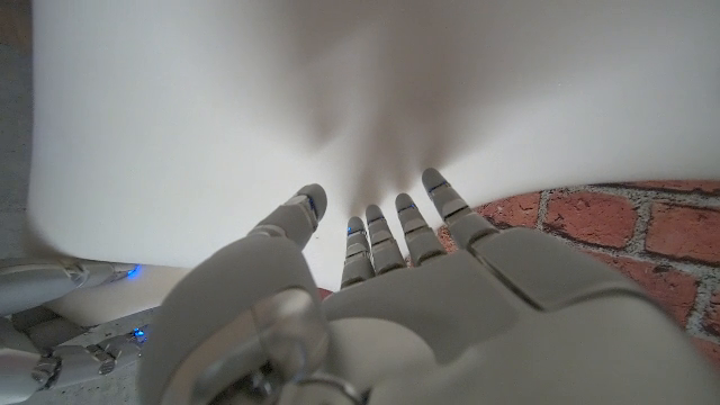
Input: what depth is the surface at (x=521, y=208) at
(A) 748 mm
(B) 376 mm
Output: (B) 376 mm
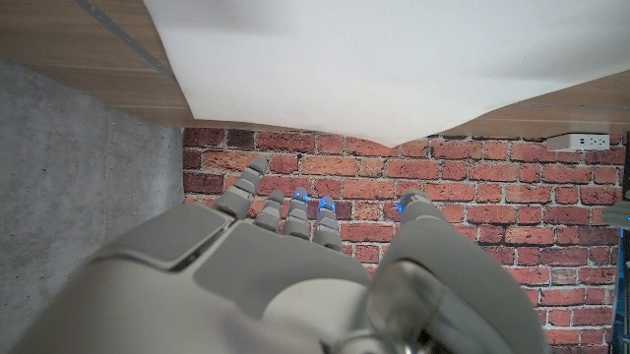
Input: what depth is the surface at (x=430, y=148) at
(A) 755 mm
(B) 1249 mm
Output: (A) 755 mm
